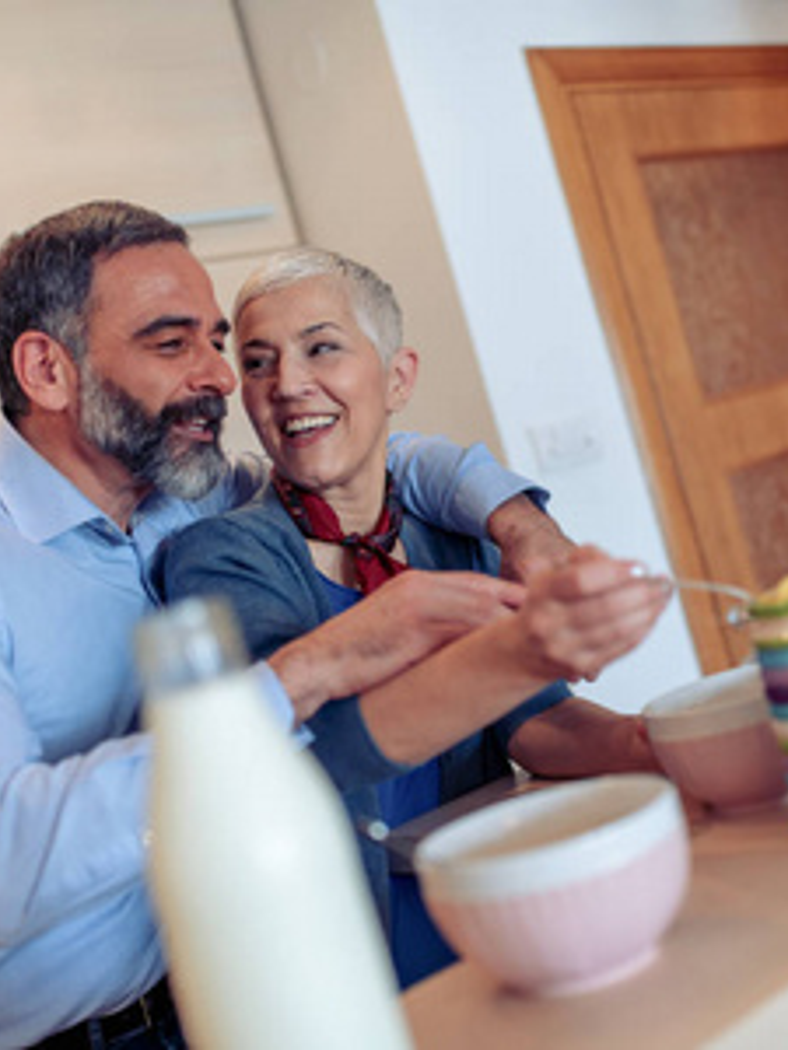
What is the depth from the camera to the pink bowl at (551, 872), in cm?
75.5
